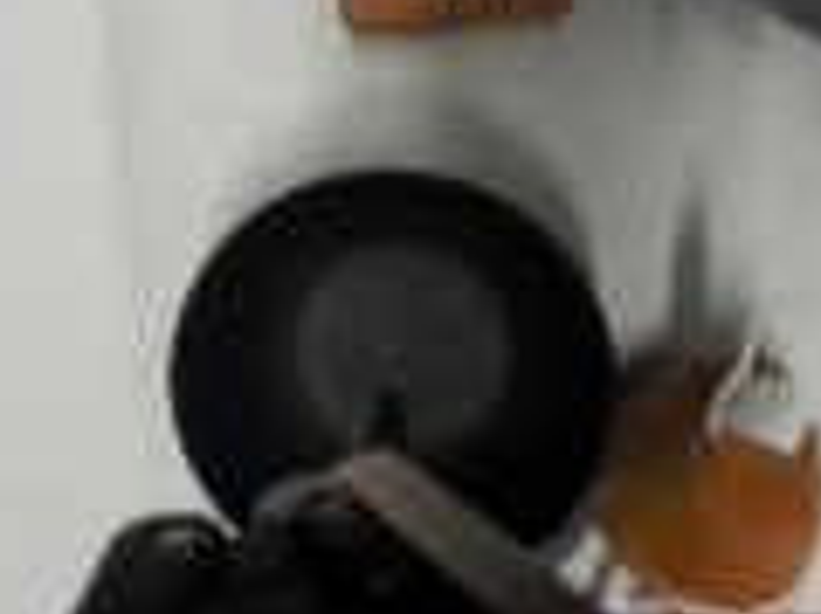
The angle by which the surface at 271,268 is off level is 64°.
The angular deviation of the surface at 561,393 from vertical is 30°.
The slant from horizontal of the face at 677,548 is 20°.
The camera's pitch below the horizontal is 75°.
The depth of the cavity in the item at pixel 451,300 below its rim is 2.3 inches.
